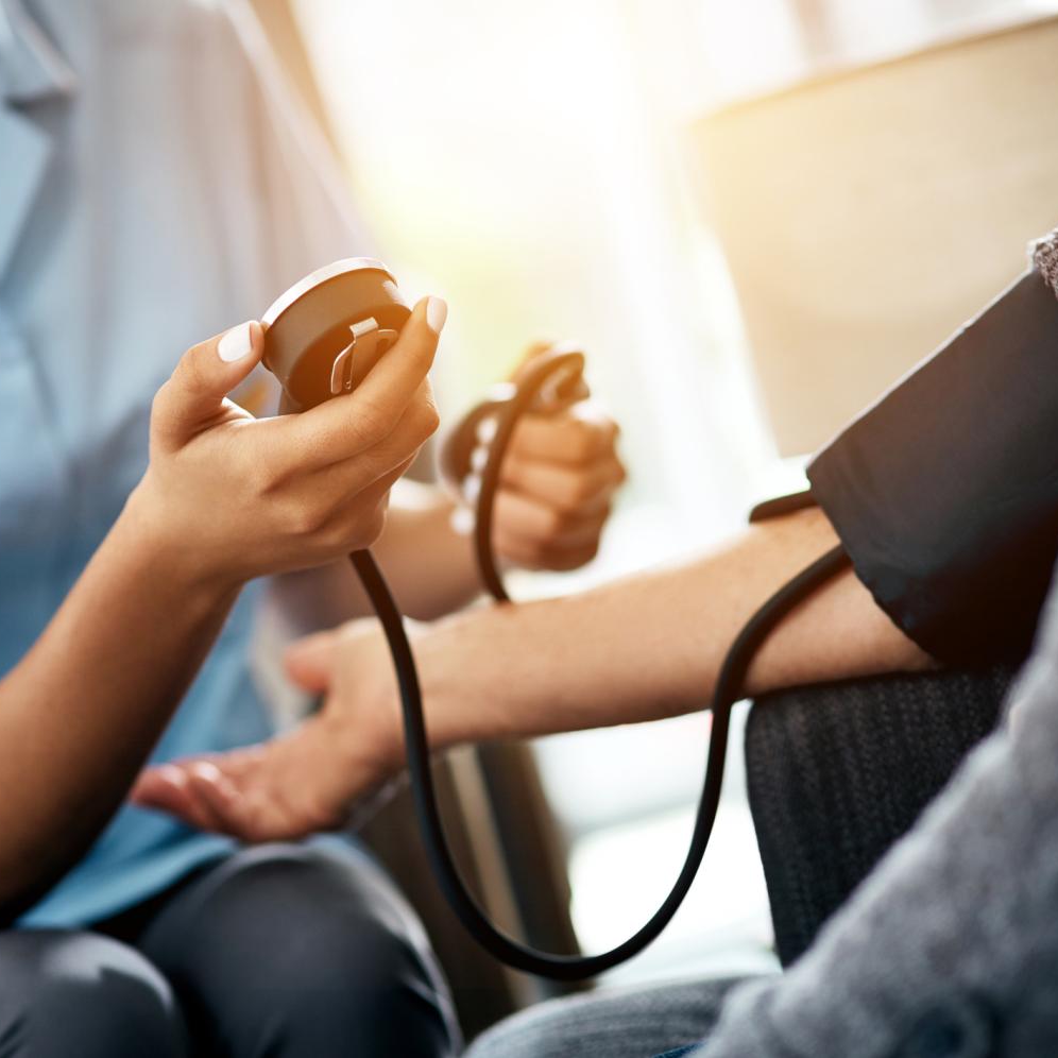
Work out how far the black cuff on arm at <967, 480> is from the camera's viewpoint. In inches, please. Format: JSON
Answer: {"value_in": 30.4}
